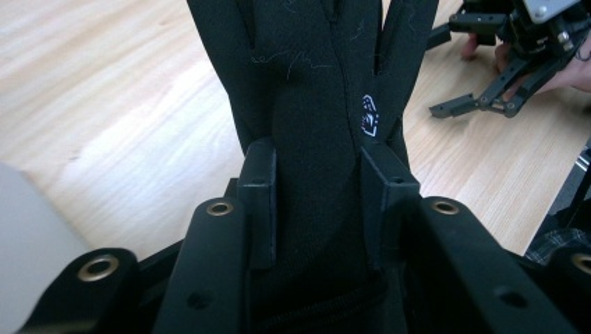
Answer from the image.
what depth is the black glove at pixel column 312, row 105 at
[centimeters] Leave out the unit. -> 10.0
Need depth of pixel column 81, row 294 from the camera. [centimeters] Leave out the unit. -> 5.2
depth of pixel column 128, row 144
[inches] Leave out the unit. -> 10.5
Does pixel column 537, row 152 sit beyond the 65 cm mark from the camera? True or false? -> false
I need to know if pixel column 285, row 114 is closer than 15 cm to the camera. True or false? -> true
